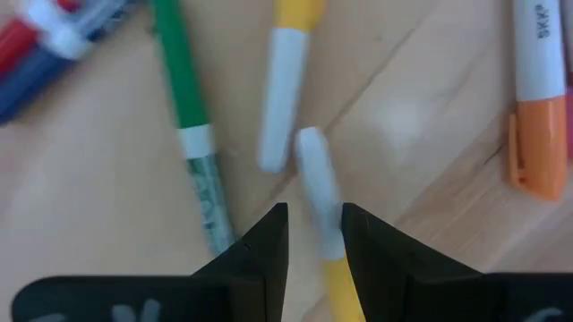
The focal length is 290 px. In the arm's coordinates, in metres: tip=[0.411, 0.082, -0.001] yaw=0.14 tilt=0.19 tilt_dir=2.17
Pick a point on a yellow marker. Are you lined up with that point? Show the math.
Yellow marker: pixel (320, 215)
Where the gripper would land: (315, 207)
Error right in the image ≈ 0.002 m
Error up in the image ≈ -0.003 m
Image right, in the arm's axes = (cos(yaw), sin(yaw)) = (cos(0.14), sin(0.14)) = (0.990, 0.140)
Image up, in the arm's axes = (-sin(yaw), cos(yaw)) = (-0.140, 0.990)
Move = error right * image right + error up * image up = 0.002 * (0.990, 0.140) + (-0.003) * (-0.140, 0.990) = (0.002, -0.003) m
New position = tip + move = (0.411, 0.082) + (0.002, -0.003) = (0.413, 0.079) m
Length of the move = sqrt(0.002^2 + (-0.003)^2) = 0.004 m
Lined up (within 0.02 m)? 0.004 < 0.02, so yes
